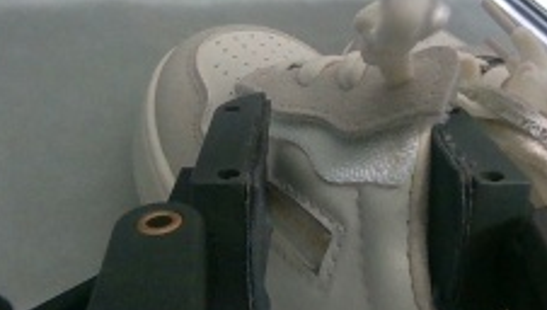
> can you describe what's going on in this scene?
a black two-jaw gripper is positioned over a pale cream and beige sneaker, with one jaw on each side of its tongue. the shoe has a perforated toe, a shiny silver panel and thick laces. it's sitting against a plain grey-green background.
> What distance is the cream sneaker at pixel 357,233 from the camera at? In centimeters, please. Roughly is fine. Answer in JSON.
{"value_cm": 9}
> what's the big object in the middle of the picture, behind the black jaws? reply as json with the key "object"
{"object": "sneaker"}
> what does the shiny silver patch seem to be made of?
metallic leather or faux leather
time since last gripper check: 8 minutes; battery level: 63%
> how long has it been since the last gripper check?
it's been 8 minutes since the last gripper check.
